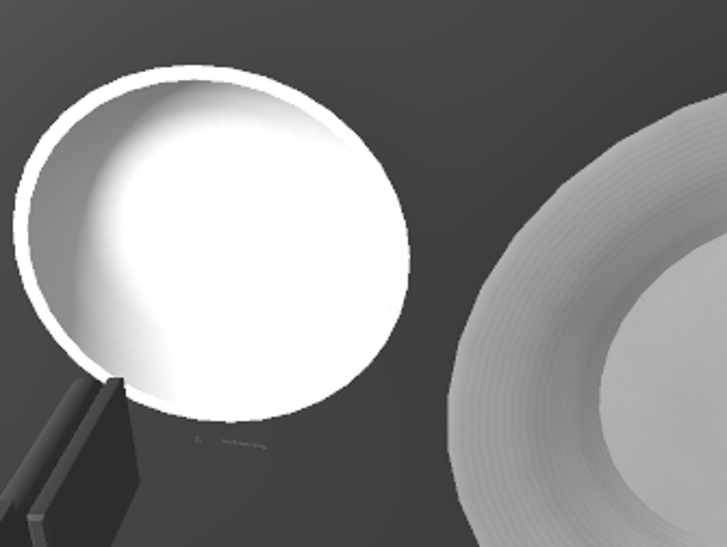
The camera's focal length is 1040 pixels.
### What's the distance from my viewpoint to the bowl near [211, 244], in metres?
I'd estimate 0.244 m.

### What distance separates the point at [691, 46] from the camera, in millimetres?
About 217 mm from the camera.

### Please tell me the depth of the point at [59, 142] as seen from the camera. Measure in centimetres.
Around 22.2 cm.

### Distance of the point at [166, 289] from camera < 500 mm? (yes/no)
Yes.

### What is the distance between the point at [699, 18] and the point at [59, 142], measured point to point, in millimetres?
Roughly 138 mm.

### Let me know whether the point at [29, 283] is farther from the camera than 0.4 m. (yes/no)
No.

